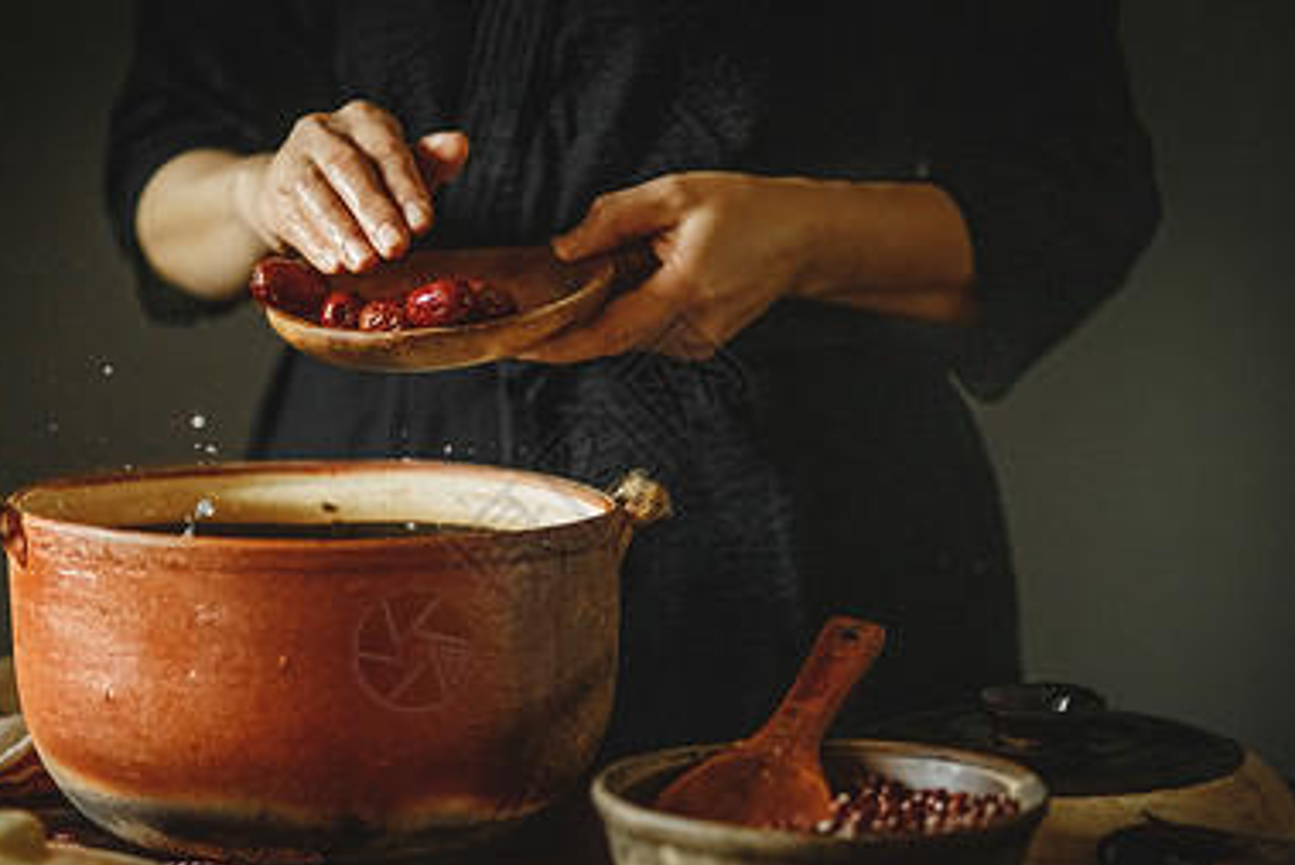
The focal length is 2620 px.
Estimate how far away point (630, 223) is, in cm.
137.4
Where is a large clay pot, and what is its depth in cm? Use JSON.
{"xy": [312, 647], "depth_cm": 105.4}
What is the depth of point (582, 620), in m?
1.110
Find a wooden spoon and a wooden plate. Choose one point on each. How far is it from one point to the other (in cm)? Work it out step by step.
Wooden spoon: pixel (784, 743), depth ≈ 104.4 cm
Wooden plate: pixel (459, 343), depth ≈ 124.7 cm
Gap in the image plane ≈ 22.0 cm
Depth gap = 124.7 - 104.4 = 20.3 cm
Total distance = √(gap in the image plane² + depth gap²) = √(22.0² + 20.3²) = 29.9 cm
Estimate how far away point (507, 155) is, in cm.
152.7
